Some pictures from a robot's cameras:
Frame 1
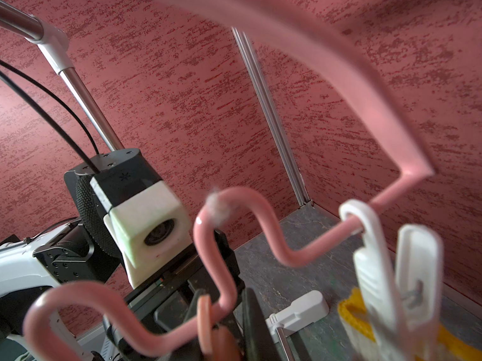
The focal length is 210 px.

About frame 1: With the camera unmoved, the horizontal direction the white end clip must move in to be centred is left.
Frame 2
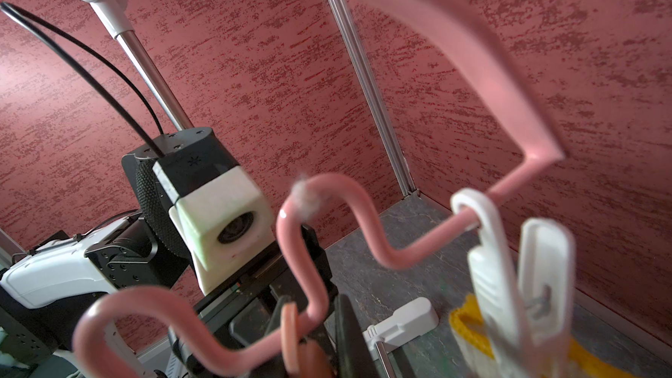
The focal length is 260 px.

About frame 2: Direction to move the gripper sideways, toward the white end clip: right.
